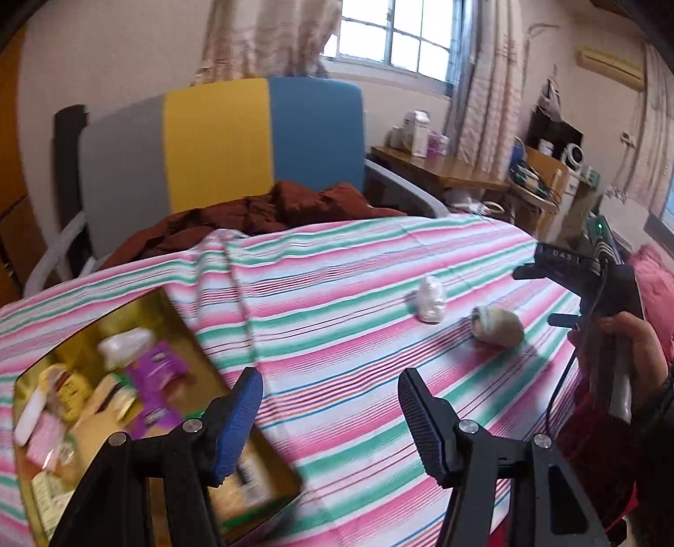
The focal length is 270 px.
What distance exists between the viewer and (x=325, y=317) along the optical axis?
34.3 centimetres

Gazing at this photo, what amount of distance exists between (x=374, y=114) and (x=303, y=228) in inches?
42.12

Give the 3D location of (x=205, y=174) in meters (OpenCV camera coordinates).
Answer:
(-0.448, -0.351, 0.822)

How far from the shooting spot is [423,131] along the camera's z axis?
3.733 feet

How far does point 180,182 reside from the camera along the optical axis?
2.615ft

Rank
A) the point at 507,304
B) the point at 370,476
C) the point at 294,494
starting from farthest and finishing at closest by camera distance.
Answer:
the point at 507,304
the point at 370,476
the point at 294,494

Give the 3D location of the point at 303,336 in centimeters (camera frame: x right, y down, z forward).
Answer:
(-4.0, 7.4, 31.3)

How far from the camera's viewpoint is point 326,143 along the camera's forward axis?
0.950m

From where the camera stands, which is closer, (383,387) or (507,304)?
(383,387)

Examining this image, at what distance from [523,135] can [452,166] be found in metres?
1.300

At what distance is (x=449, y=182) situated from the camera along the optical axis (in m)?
0.964

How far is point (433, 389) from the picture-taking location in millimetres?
264

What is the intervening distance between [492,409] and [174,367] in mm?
347

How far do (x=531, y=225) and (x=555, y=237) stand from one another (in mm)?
431

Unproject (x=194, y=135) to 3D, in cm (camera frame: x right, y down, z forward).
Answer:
(-47.6, -48.4, 75.7)

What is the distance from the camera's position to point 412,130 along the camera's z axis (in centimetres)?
116.5

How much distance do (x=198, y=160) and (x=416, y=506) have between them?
1.018 meters

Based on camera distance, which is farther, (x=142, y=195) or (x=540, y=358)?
(x=142, y=195)

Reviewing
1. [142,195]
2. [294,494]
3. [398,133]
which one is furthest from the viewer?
[398,133]

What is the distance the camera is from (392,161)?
3.833 ft

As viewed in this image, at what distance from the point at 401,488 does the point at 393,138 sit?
1.474m

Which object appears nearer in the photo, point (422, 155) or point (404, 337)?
point (404, 337)

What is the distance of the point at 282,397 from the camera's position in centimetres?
24.0
